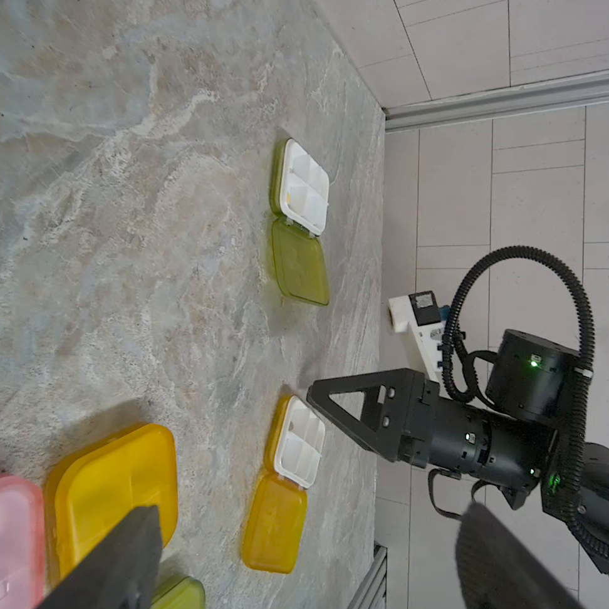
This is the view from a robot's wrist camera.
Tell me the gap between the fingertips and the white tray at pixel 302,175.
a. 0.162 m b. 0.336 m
b.
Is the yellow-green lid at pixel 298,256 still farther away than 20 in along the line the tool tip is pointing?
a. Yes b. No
b.
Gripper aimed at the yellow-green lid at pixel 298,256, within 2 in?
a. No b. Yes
a.
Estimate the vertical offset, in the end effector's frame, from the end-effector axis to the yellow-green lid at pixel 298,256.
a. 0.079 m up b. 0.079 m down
b.
